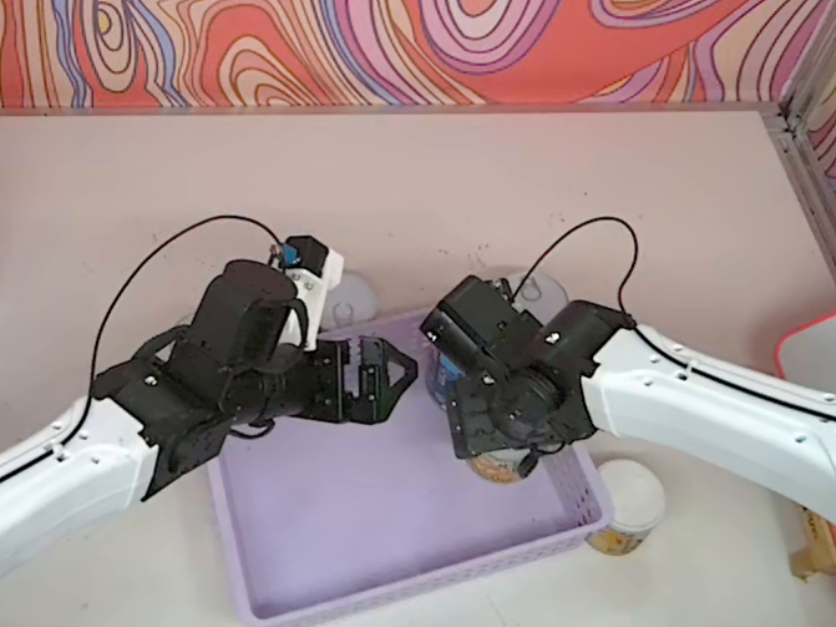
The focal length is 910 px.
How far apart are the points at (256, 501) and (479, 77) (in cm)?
63.4
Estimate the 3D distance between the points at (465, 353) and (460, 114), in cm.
60.4
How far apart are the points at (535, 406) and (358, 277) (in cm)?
39.8
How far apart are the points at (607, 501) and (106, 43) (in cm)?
80.0
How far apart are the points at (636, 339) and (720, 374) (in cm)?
6.0
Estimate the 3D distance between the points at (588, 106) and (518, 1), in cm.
21.5
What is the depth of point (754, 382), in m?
0.539
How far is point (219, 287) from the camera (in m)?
0.633
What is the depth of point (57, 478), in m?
0.528
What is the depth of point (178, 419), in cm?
59.5
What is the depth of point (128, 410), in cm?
58.8
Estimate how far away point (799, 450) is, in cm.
49.3
